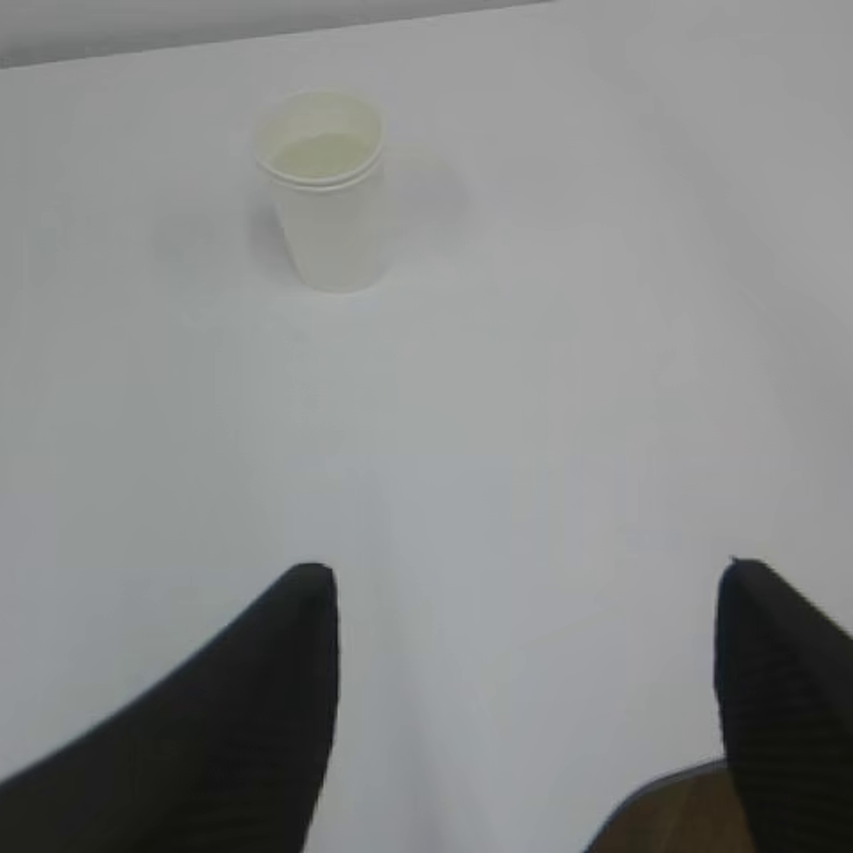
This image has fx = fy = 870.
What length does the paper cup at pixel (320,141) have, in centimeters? I'd guess 10.2 centimeters.
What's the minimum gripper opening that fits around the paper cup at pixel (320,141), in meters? It's about 0.054 meters across.
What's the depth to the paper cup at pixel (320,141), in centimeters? Its depth is about 46.0 centimeters.
